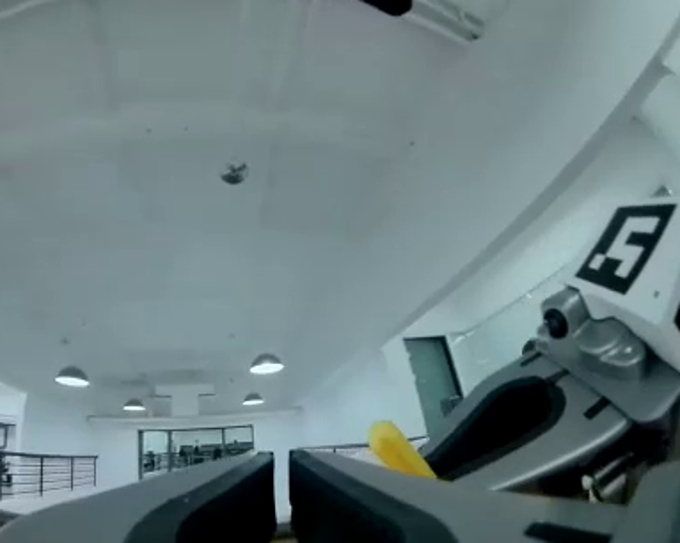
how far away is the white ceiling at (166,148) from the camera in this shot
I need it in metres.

1.95

